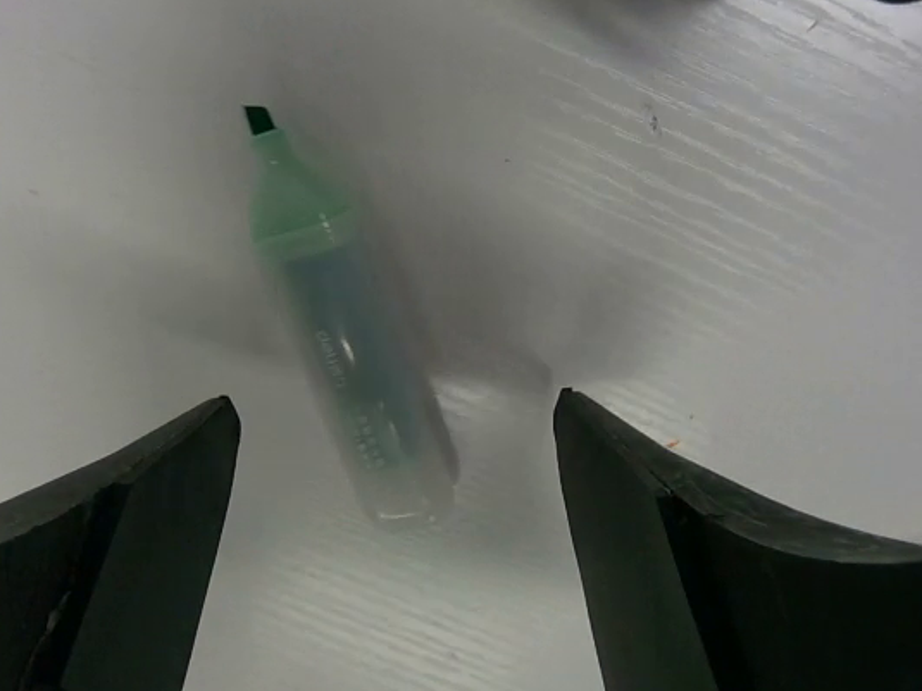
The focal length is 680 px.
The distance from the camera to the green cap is 5.7 inches.
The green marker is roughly 0.8 inches across.
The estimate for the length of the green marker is 4.4 inches.
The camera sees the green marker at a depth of 6.4 inches.
